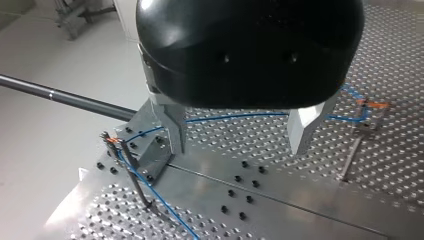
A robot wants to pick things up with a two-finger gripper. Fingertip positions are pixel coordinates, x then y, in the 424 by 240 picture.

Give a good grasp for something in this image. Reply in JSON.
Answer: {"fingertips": [[339, 136], [379, 144]]}

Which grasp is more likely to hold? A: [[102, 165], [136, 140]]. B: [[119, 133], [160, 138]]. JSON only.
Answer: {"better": "A", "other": "misses"}

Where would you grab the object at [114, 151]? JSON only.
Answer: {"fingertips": [[117, 167], [140, 147]]}

